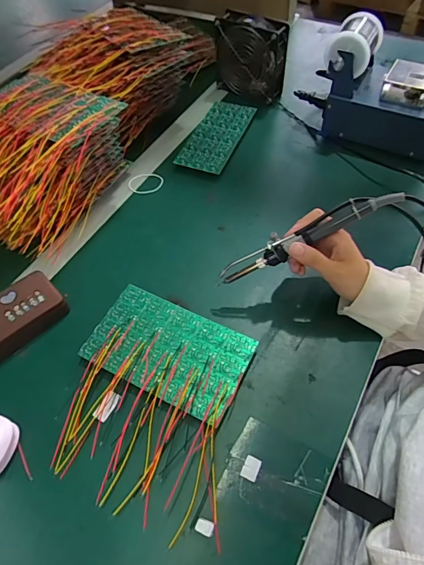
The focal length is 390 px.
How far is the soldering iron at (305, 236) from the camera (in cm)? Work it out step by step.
Opposite edges: (223, 283), (400, 192)
Real size across the view ≈ 20.9 cm
Size in pixels = √((400 − 223)² + (283 − 192)²) = 199 px
Depth = focal length × real size / size in pixels = 390 × 20.9 / 199 = 41.0 cm
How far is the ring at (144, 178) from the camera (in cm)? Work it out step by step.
Opposite edges: (127, 185), (163, 183)
Real size across the view ≈ 5.7 cm
Size in pixels = √((163 − 127)² + (185 − 183)²) = 36 px
Depth = focal length × real size / size in pixels = 390 × 5.7 / 36 = 61.8 cm
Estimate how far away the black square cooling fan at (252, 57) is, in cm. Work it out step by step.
Opposite edges: (251, 15), (251, 102)
Real size across the view ≈ 15.0 cm
Size in pixels = 102 − 15 = 87 px
Depth = focal length × real size / size in pixels = 390 × 15.0 / 87 = 67.2 cm
